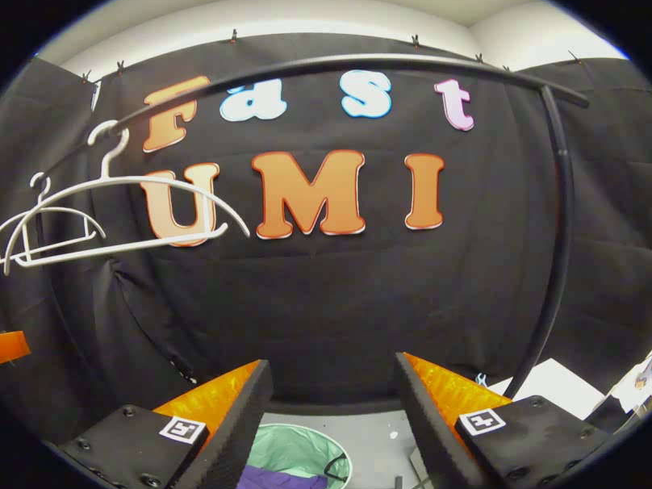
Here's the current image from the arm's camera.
What's the as-the-crow-flies distance from the spot at pixel (111, 318) to the spot at pixel (305, 85) in mm? Tell me briefly.
1283 mm

What's the as-the-crow-flies distance from the spot at pixel (236, 106) to the spot at pixel (307, 274) in mm? Tell me briefly.
763 mm

What's the as-the-crow-flies distance from the spot at pixel (261, 137) to the spot at pixel (281, 200) in mm? Tell me briefly.
271 mm

